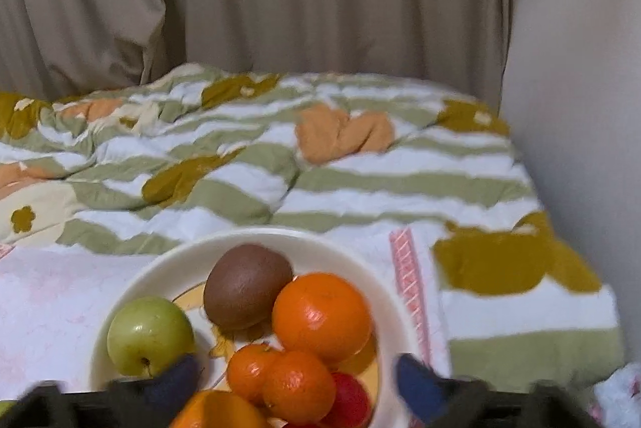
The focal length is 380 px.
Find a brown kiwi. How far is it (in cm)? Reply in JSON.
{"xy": [245, 282], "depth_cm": 22.7}
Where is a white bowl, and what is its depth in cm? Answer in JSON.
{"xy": [182, 268], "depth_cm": 26.1}
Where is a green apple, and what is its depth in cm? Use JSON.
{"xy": [151, 332], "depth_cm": 19.2}
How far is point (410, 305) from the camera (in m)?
0.252
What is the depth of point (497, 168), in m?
0.632
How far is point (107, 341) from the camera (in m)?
0.200
